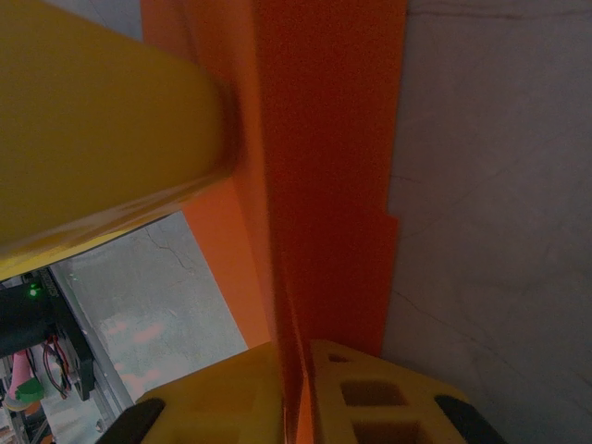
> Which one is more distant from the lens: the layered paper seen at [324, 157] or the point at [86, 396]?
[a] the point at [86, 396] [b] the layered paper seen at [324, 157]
a
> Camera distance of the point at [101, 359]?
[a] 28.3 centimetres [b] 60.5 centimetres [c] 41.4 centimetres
a
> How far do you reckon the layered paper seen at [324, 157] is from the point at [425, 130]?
2.0 centimetres
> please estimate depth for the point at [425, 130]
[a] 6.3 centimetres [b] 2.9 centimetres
a
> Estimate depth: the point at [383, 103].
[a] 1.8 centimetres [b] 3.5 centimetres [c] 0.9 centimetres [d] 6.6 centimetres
d
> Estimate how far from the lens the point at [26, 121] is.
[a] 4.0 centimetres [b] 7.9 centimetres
a
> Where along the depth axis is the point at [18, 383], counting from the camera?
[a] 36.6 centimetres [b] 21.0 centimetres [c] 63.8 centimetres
c
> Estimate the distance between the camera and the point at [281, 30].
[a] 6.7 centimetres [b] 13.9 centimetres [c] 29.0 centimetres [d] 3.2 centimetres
a
